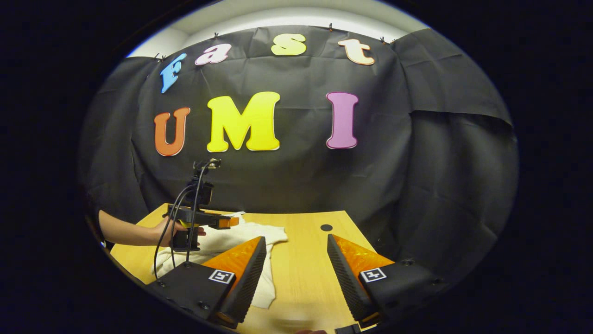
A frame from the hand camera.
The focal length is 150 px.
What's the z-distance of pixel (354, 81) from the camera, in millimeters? 626 millimeters.
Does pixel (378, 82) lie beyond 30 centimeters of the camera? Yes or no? Yes.
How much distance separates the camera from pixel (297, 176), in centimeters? 71.8 centimeters.
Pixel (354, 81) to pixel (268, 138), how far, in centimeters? 58.6 centimeters.
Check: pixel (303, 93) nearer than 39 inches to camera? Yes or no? Yes.
